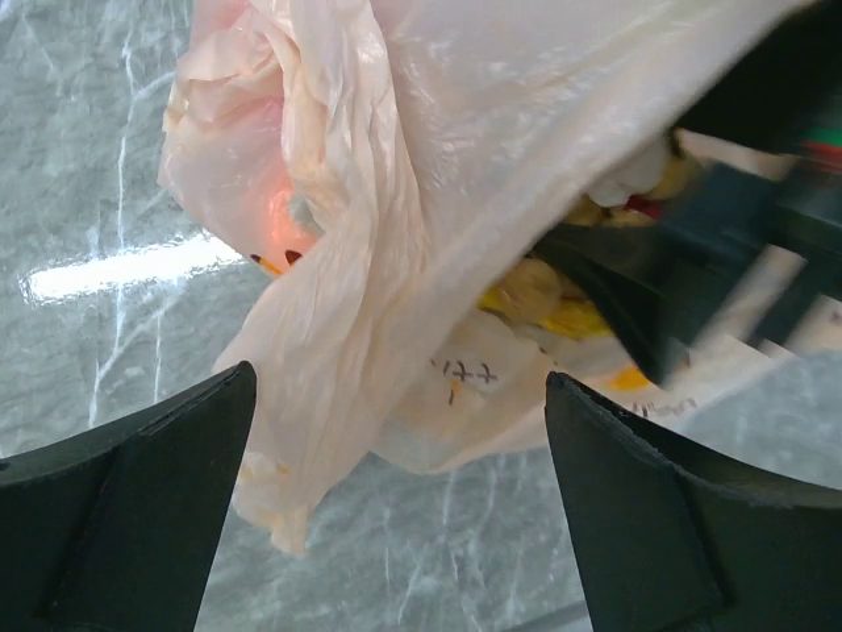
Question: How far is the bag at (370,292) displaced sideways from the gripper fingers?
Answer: 0.010 m to the left

